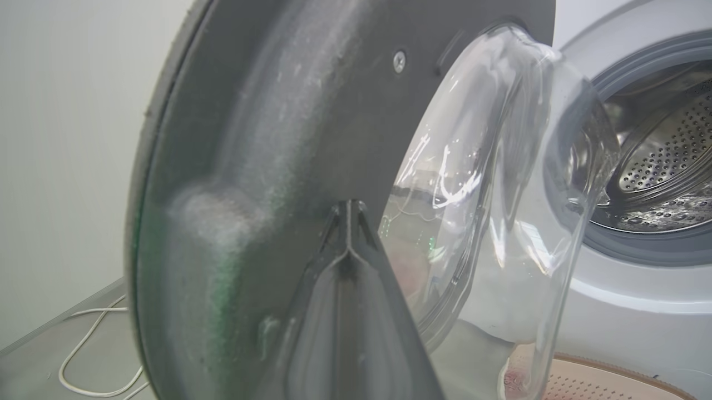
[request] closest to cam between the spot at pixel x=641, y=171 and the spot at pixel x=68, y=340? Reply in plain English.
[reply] The spot at pixel x=641, y=171 is the nearer one.
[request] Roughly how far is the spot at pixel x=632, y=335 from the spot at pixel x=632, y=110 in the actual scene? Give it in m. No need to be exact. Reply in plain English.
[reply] About 0.40 m.
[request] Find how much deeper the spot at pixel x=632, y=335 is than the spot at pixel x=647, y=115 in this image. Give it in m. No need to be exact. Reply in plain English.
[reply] By about 0.10 m.
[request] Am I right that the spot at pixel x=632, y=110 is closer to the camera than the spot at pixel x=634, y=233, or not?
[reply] Yes.
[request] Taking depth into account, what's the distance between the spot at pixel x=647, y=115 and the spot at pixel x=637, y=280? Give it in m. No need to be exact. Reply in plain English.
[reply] Close to 0.28 m.
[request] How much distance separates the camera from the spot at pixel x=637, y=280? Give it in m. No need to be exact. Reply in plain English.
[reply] Roughly 0.44 m.
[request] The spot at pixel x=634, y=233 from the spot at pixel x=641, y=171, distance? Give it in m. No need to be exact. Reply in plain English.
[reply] Around 0.11 m, point to point.
